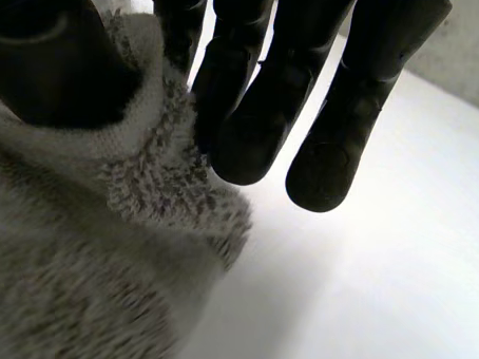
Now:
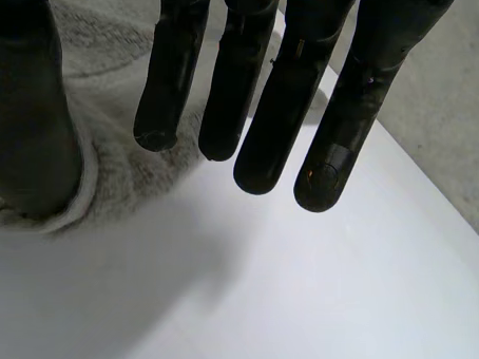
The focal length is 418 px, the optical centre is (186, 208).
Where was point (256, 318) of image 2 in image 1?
[460, 314]
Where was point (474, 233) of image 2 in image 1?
out of view
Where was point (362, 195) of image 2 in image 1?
out of view
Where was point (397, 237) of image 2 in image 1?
out of view
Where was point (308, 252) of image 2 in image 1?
out of view
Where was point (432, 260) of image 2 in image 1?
out of view
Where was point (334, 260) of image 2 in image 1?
out of view
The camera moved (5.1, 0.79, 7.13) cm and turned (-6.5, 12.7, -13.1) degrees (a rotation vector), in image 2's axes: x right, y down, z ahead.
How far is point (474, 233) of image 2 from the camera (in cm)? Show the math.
In image 1: out of view, so can't triangulate
Estimated depth: about 55.5 cm
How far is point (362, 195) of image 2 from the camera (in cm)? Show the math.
In image 1: out of view, so can't triangulate
Estimated depth: about 35.4 cm
